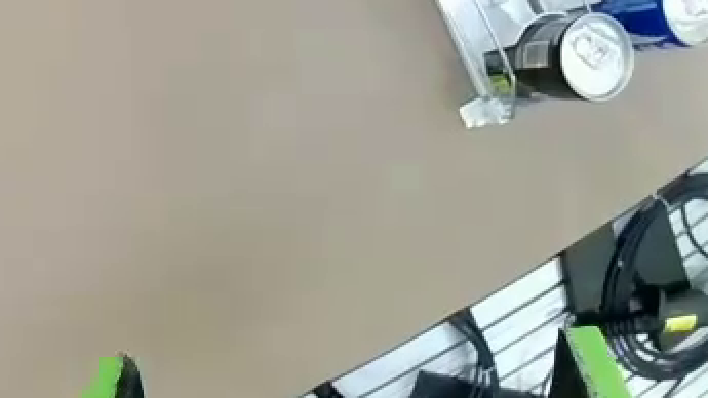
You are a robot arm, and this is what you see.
the silver-topped can at (571, 56) width (real): 5.0 cm
